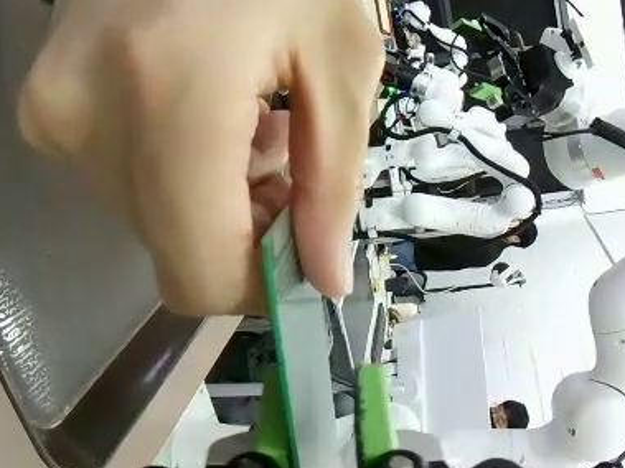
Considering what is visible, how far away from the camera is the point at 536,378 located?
3648mm

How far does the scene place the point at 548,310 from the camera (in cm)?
424.1

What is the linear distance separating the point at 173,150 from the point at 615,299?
79.5 cm

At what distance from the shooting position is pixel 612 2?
14.875 ft

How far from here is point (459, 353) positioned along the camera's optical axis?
228.0 cm

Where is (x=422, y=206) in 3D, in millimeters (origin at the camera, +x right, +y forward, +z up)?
(354, 1887, 87)

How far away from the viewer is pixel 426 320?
7.939 feet

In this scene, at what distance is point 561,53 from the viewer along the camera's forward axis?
0.719 meters

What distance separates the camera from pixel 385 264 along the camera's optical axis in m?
2.891

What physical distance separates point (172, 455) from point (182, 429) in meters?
0.051

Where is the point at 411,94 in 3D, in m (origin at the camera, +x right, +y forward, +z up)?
(0.322, 1.887, 0.453)

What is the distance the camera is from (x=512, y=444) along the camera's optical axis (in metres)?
0.790

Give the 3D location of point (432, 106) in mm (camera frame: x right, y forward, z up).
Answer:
(375, 1807, 399)

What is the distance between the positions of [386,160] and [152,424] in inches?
85.41

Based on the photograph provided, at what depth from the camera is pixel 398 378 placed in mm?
2254

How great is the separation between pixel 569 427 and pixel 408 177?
1993 millimetres

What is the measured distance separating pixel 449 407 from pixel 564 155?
151.4 cm

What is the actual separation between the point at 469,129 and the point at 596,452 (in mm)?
1276
